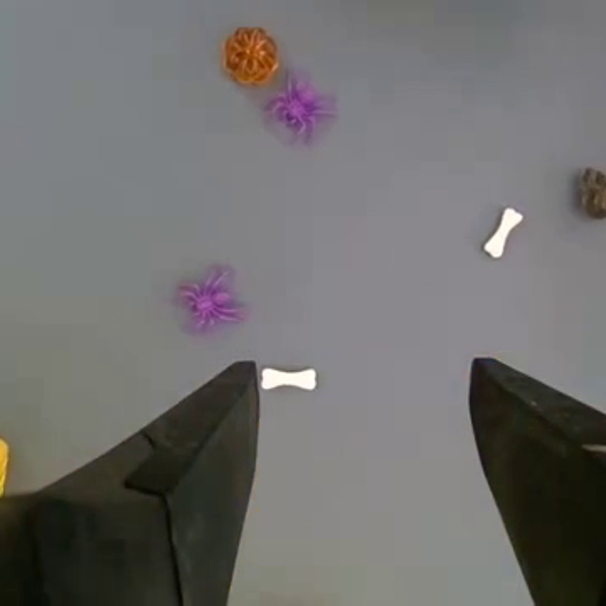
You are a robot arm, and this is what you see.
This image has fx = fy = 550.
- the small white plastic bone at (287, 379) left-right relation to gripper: left
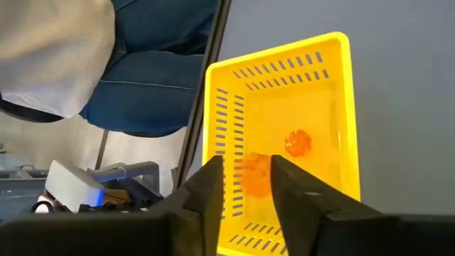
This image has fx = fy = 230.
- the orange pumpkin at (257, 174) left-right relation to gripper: right
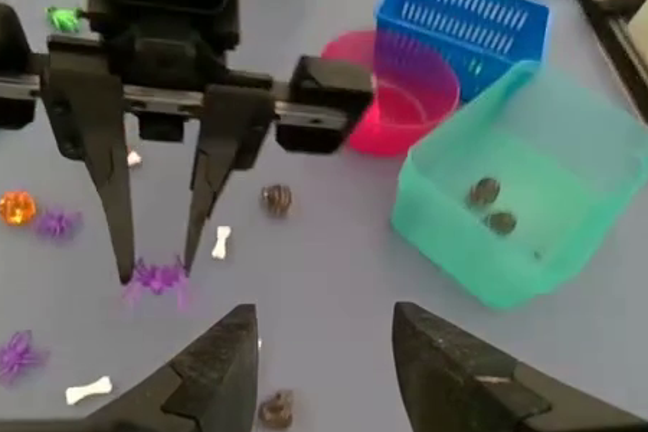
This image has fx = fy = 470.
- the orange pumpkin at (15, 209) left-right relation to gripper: left
